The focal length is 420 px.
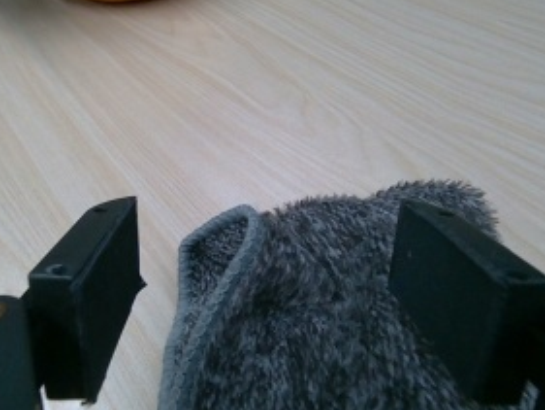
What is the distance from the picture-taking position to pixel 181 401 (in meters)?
0.113

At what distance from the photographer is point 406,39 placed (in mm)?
295

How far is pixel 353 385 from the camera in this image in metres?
0.122

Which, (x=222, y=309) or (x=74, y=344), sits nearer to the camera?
(x=74, y=344)

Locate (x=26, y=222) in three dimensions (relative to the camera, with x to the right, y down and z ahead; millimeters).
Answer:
(-114, 8, 183)

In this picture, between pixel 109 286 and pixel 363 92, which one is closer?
pixel 109 286

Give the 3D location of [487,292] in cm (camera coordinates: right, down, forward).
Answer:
(3.5, 1.4, 7.3)

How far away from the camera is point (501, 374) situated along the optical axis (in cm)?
7.4

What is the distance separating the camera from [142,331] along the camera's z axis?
0.154m

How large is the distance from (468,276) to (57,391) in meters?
0.074

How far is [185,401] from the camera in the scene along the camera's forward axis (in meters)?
0.113

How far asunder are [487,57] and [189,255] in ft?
0.781

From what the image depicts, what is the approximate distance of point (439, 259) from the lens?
0.086 metres

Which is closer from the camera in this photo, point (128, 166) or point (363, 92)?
point (128, 166)

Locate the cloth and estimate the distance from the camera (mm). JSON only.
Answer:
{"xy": [328, 331], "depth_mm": 135}

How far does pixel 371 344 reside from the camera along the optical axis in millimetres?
122

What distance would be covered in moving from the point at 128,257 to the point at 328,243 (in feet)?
0.281

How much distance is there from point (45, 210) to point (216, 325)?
115 millimetres
